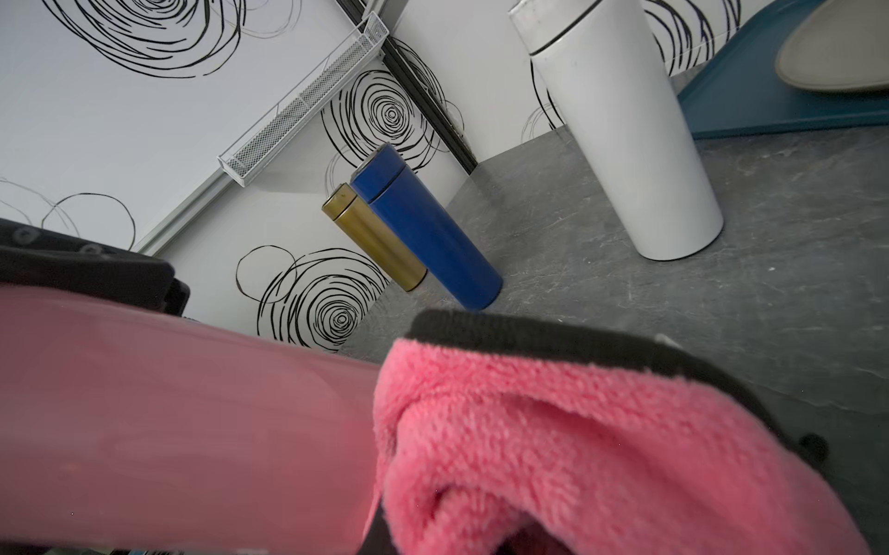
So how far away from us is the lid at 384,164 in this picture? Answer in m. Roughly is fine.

It's 0.33m away.

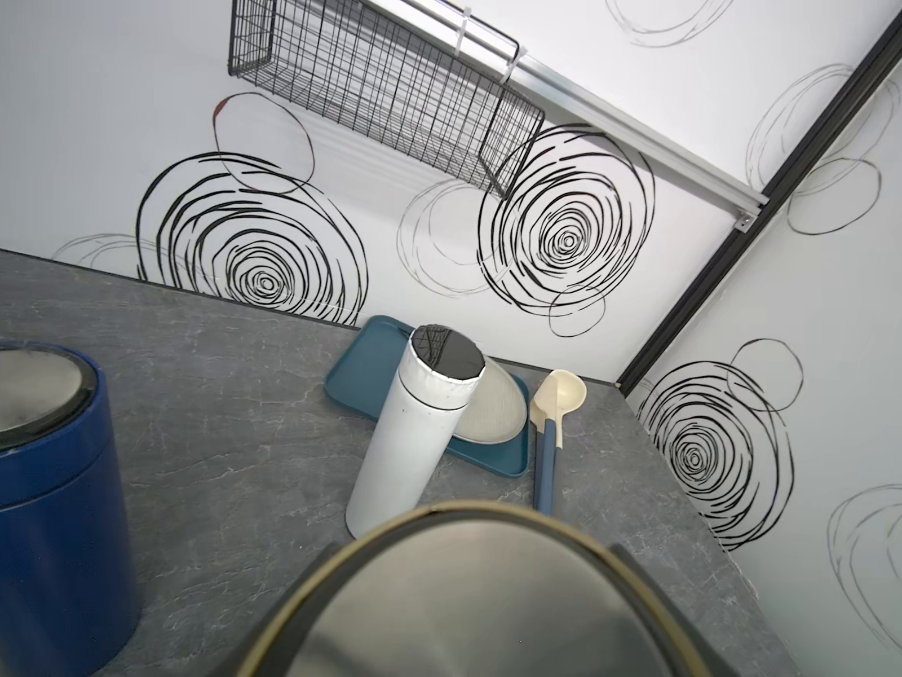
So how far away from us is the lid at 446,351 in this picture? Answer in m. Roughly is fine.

It's 0.29m away.

